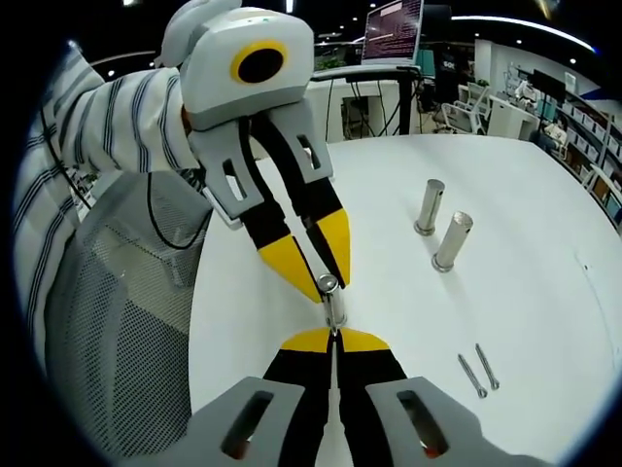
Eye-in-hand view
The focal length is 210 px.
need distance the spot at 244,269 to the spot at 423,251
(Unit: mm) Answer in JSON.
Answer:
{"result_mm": 200}
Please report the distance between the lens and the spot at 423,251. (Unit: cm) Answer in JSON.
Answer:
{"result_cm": 20.7}
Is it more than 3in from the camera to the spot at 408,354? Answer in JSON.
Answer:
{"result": true}
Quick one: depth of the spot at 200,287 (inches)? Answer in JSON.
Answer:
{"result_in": 8.3}
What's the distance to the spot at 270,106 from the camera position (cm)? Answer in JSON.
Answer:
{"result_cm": 10.8}
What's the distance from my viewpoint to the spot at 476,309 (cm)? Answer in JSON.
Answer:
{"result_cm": 15.0}
